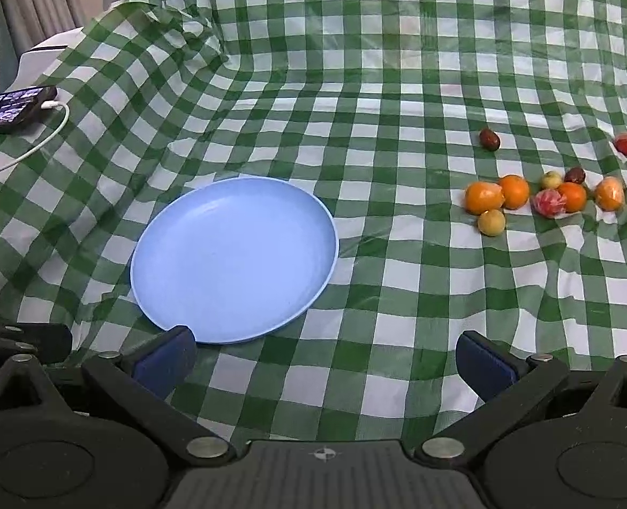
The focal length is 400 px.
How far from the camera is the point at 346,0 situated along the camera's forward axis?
1.793 feet

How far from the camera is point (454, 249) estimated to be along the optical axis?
0.374 m

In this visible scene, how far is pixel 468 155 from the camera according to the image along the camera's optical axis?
46.1 centimetres

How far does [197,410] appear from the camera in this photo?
0.974 ft

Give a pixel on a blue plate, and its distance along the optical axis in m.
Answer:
(234,259), 0.387 m

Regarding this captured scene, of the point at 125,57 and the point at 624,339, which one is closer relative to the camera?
the point at 624,339

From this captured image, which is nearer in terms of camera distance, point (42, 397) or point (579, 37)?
point (42, 397)

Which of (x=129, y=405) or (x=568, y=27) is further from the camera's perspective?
(x=568, y=27)

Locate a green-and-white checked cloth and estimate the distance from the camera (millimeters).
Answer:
(410, 56), 566 millimeters

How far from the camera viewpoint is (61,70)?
405mm

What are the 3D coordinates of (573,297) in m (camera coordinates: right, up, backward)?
(0.245, -0.043, -0.321)

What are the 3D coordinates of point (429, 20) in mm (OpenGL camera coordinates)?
(183, 374, -541)

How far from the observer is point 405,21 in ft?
1.798

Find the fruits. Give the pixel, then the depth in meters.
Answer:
(547, 195), 0.376 meters

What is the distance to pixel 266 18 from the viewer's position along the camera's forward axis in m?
0.573

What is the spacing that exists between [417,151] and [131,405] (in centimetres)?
46.5

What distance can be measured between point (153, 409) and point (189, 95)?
58.9 centimetres

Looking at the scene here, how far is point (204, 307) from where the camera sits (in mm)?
353

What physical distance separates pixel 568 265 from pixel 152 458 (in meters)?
0.397

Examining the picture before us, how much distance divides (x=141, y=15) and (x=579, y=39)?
0.695 metres
